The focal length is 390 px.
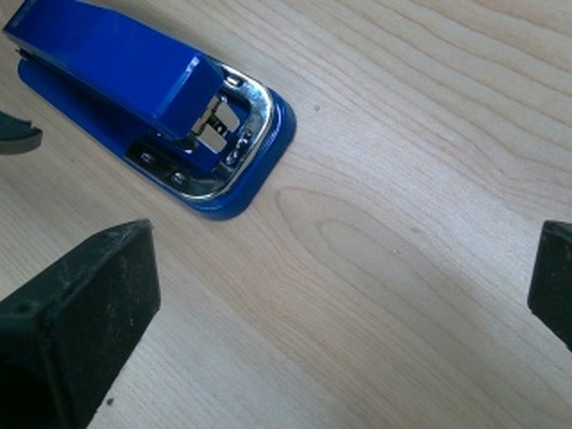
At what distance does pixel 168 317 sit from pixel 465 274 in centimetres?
11.4

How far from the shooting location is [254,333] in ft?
0.48

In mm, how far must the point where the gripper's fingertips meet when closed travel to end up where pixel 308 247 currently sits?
39

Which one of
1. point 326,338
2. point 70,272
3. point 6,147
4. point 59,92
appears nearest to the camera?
point 70,272

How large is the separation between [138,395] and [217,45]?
0.15m

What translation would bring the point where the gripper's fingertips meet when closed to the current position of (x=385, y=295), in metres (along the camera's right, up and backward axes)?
(0.019, -0.023, -0.027)

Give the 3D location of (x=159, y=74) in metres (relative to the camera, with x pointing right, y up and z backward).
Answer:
(-0.034, 0.038, -0.108)

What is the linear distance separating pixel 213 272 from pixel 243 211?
0.088 ft

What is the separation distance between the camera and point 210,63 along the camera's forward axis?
4.27 inches

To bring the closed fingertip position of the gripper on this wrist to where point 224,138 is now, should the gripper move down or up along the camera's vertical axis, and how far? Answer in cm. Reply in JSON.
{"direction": "up", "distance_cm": 3.5}

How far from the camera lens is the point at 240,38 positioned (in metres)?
0.18

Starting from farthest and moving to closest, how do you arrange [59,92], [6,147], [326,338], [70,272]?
[59,92] → [326,338] → [6,147] → [70,272]

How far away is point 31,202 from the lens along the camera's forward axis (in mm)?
186

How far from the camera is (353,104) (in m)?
0.16

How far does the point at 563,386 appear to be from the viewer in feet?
0.39

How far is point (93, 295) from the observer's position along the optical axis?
0.07 m

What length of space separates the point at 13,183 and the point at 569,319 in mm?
221

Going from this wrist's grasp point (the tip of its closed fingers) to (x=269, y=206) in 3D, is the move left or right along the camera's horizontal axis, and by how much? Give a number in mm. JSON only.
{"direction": "left", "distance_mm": 23}

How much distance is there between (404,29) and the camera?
6.25 inches

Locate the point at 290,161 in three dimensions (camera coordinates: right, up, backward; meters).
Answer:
(0.002, 0.021, -0.158)

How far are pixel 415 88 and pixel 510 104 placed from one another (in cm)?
3.6

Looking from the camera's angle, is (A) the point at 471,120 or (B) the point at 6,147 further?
(A) the point at 471,120

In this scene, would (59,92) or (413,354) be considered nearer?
(413,354)

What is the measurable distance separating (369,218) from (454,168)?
37mm

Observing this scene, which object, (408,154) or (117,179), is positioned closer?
(408,154)

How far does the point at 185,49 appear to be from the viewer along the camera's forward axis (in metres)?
0.11

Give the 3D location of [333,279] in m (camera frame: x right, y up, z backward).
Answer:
(0.018, -0.024, -0.144)
